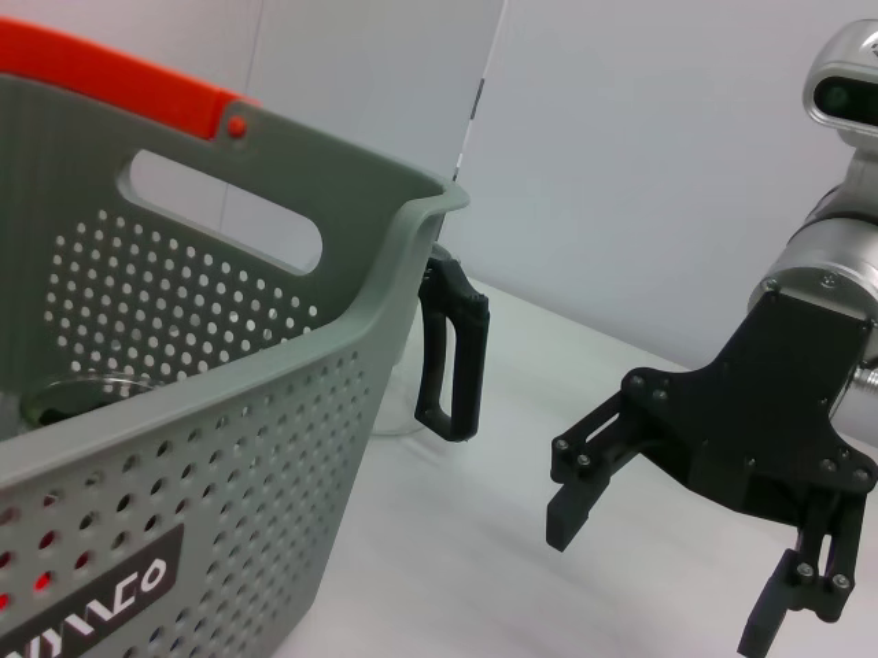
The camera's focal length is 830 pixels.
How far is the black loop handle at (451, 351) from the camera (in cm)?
51.0
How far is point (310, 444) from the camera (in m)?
0.27
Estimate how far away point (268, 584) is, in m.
0.29
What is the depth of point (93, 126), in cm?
38.9
